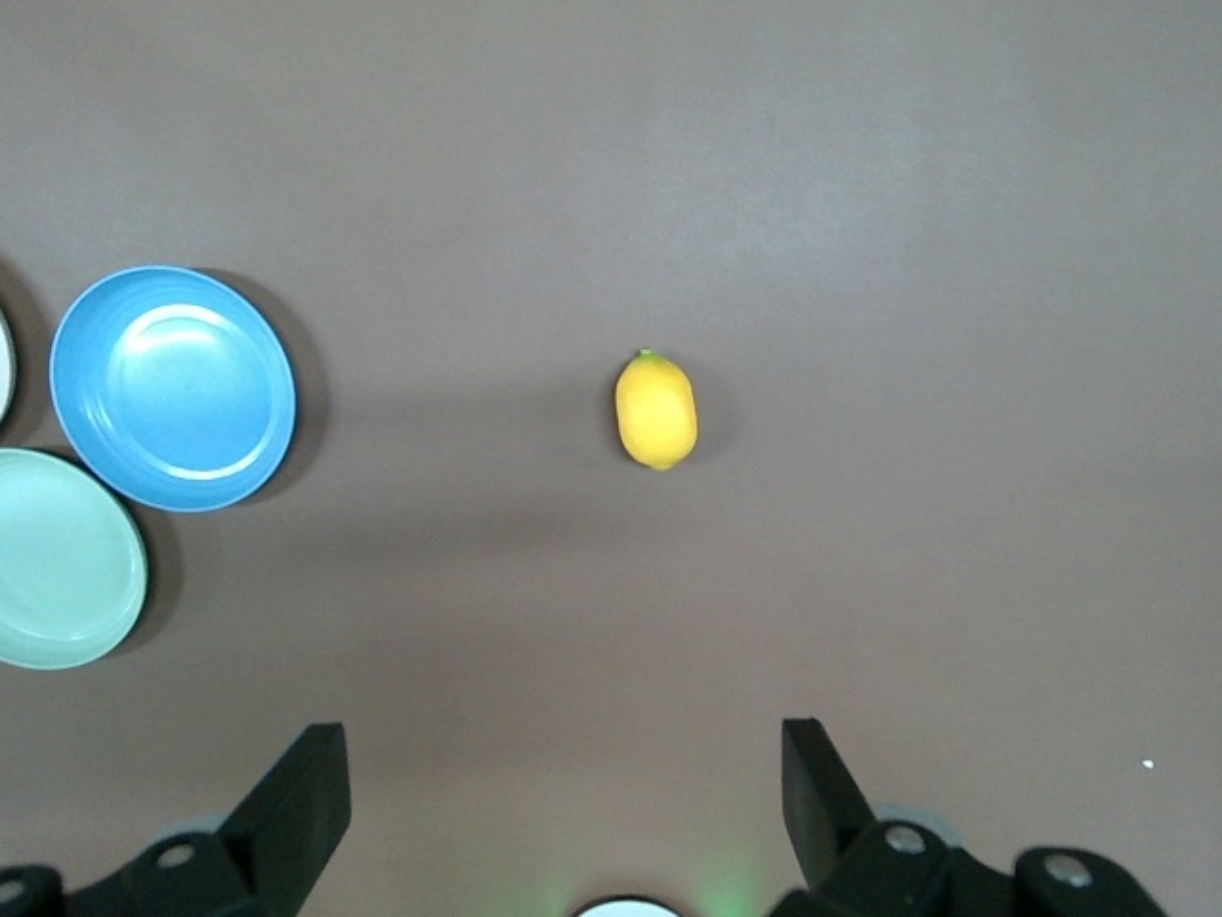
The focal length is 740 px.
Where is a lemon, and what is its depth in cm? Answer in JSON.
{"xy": [655, 405], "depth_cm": 53.9}
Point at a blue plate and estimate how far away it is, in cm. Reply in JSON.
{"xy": [172, 377], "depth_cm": 59.5}
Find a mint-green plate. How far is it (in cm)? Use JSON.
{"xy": [73, 568], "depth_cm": 63.6}
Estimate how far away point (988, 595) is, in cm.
62.0
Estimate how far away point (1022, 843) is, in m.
0.670
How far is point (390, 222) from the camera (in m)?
0.575
